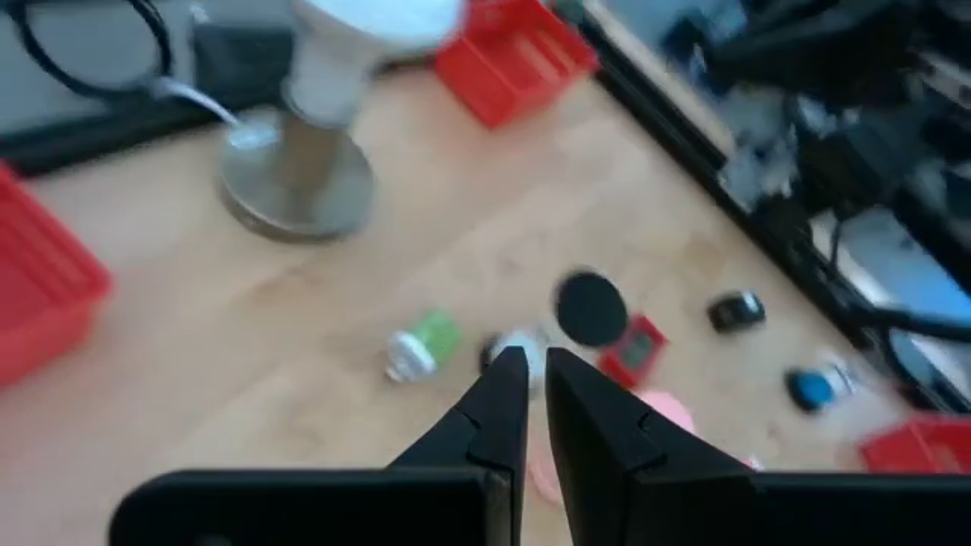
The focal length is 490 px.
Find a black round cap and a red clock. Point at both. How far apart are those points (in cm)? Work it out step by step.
Black round cap: pixel (592, 310), depth ≈ 40.2 cm
Red clock: pixel (628, 357), depth ≈ 37.7 cm
Offset in the image plane ≈ 4.2 cm
Depth offset = 40.2 - 37.7 = 2.5 cm
Straight-line distance = sqrt(offset in the image plane^2 + depth offset^2) = sqrt(4.2^2 + 2.5^2) = 4.9 cm
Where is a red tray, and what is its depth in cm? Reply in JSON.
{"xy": [55, 281], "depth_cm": 22.6}
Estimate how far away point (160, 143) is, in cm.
30.0
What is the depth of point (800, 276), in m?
0.56
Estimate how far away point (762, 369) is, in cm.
46.9
